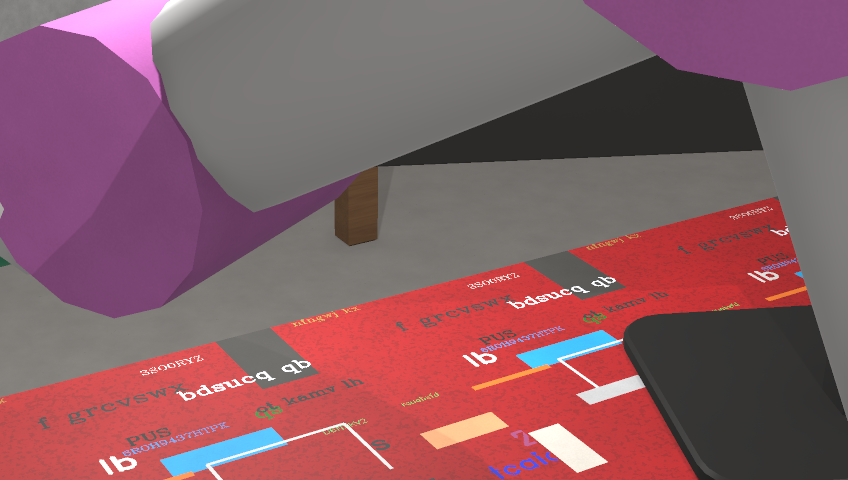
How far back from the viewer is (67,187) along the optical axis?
0.51m

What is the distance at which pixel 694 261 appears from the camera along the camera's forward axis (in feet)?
2.97

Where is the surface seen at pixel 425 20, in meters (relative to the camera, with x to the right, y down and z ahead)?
(0.000, -0.056, 0.383)

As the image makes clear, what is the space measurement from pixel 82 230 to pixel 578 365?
0.34m

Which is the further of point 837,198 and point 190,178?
point 190,178

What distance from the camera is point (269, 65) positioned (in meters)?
0.43

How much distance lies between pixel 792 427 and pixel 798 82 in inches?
17.89

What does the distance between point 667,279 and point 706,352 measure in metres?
0.11

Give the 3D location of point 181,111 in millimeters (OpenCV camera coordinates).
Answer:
(-77, -41, 476)

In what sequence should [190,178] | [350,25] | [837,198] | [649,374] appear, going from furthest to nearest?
[649,374] > [190,178] > [350,25] > [837,198]

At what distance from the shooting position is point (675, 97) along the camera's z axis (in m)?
0.67

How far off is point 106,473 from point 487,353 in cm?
21.4

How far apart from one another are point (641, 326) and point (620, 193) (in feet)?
6.23

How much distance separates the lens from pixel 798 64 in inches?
11.36

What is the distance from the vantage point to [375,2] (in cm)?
39.1

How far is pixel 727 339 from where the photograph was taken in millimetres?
795

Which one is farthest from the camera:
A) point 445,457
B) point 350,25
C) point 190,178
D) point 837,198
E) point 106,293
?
point 445,457

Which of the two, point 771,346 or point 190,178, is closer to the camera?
point 190,178

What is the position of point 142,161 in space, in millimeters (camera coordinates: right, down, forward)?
(-92, -26, 492)

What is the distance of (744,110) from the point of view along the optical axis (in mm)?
681

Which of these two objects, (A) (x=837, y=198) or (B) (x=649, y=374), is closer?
(A) (x=837, y=198)

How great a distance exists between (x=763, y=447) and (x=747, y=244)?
0.825 ft

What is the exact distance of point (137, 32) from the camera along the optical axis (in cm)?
49.5
